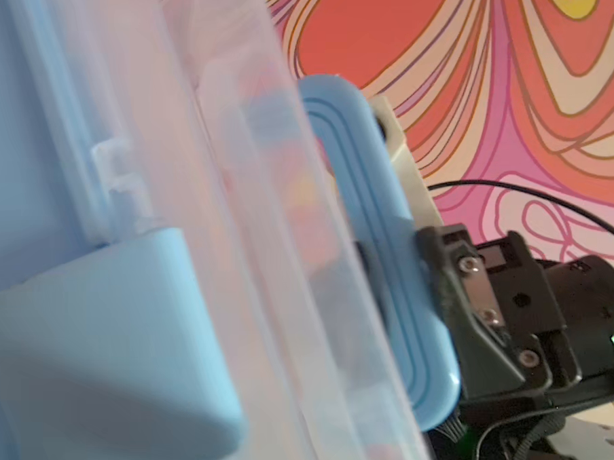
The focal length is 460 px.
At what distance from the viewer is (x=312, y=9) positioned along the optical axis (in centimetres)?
76.7

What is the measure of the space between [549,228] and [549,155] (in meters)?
0.090

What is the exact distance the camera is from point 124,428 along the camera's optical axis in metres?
0.083

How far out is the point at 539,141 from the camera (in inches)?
28.27

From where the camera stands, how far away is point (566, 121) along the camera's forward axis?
717mm

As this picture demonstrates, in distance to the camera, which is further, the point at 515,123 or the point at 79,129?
the point at 515,123

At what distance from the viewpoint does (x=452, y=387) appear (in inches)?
6.52

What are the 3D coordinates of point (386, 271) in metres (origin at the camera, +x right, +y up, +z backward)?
(0.024, -0.013, -0.166)

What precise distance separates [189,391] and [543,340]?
0.581 ft

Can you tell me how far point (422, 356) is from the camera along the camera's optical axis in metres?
0.166

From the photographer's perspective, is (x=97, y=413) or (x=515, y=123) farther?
(x=515, y=123)

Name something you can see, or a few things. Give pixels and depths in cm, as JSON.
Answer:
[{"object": "blue latch", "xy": [107, 365], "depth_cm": 8.2}]

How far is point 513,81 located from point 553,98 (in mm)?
51

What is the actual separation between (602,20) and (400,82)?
0.235 metres

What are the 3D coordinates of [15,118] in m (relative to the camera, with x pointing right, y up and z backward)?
(-0.063, 0.023, -0.088)

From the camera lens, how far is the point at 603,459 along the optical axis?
0.324 metres

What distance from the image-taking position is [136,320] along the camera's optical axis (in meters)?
0.084

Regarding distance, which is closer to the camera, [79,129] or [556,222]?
[79,129]
